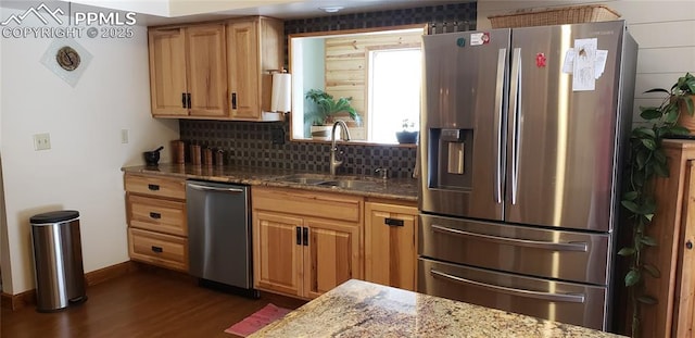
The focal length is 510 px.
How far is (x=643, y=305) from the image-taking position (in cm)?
241

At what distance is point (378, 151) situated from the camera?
3.56m

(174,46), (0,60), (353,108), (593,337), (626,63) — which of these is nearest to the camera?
(593,337)

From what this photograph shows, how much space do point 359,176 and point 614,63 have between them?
1906 mm

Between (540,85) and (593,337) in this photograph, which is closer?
(593,337)

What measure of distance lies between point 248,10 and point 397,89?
2037 millimetres

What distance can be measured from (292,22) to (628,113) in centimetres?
235

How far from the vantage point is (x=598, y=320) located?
226 centimetres

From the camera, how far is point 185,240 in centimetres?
379

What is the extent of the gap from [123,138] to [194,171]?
2.35 ft

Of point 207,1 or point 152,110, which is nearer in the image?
point 207,1

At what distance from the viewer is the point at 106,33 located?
3.86 m

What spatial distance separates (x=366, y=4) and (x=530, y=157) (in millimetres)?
1514

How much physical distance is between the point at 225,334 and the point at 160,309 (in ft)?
2.14

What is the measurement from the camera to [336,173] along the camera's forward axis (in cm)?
370

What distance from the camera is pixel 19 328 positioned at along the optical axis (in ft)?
10.2

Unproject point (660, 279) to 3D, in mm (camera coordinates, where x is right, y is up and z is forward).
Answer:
(1407, -497, 2297)

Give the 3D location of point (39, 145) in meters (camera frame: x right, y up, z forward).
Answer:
(-2.10, 0.16, 3.49)

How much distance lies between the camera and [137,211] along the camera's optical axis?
4039 mm

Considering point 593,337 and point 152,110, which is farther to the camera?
point 152,110

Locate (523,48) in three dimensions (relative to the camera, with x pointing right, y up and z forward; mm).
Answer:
(771, 527, 2234)

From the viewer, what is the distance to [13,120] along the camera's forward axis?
10.9 ft

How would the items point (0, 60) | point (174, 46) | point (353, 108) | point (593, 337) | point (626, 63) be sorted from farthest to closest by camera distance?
point (353, 108), point (174, 46), point (0, 60), point (626, 63), point (593, 337)
